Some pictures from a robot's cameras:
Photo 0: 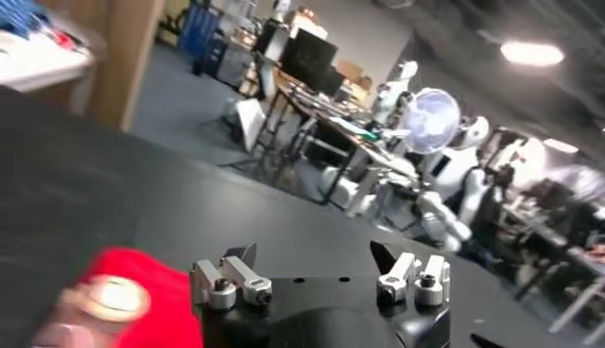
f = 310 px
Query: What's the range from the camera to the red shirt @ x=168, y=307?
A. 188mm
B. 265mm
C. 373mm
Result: B. 265mm
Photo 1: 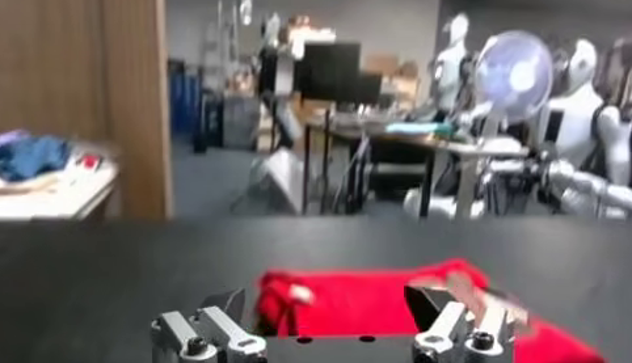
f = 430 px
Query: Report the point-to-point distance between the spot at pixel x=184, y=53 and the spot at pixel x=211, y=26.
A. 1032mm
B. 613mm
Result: B. 613mm
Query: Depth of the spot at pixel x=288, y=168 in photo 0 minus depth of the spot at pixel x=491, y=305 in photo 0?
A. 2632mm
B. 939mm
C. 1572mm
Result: A. 2632mm
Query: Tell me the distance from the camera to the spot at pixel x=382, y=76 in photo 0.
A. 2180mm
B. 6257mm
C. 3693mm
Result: B. 6257mm
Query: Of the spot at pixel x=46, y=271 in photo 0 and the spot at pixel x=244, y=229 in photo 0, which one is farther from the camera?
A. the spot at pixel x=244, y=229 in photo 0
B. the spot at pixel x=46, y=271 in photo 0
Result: A. the spot at pixel x=244, y=229 in photo 0
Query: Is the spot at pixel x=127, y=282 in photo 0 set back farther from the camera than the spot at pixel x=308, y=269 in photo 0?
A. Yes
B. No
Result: B. No
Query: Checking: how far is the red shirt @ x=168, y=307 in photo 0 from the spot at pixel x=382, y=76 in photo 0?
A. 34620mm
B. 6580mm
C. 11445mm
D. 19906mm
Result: B. 6580mm
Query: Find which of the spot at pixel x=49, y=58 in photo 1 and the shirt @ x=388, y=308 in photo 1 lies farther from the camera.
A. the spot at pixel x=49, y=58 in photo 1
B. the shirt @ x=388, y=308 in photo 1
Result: A. the spot at pixel x=49, y=58 in photo 1
